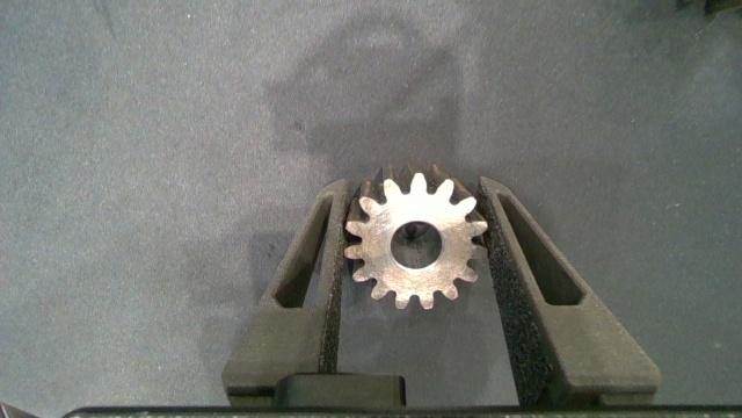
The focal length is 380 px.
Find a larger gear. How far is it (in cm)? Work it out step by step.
Position in the image: (415, 210)
Endpoints: (415, 170), (415, 294)
Size in the image = 294 - 170 = 124 px
Physical size: about 3.6 cm
Depth = focal length * physical size / size in the image = 380 * 3.6 / 124 = 11.0 cm
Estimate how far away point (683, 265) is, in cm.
13.6
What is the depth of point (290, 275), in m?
0.084
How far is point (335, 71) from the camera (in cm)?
11.6
